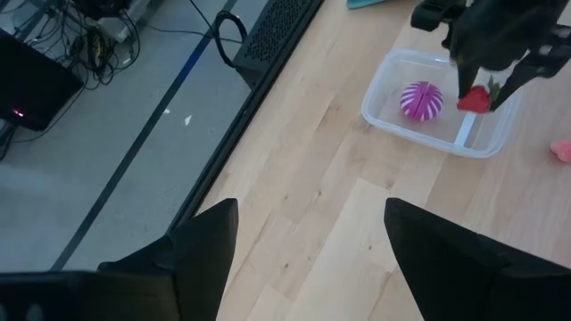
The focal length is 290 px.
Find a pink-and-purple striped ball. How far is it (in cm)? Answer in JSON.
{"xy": [421, 97], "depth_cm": 38.5}
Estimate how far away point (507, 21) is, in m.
0.216
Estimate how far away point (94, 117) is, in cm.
196.2
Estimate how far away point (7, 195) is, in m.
1.976
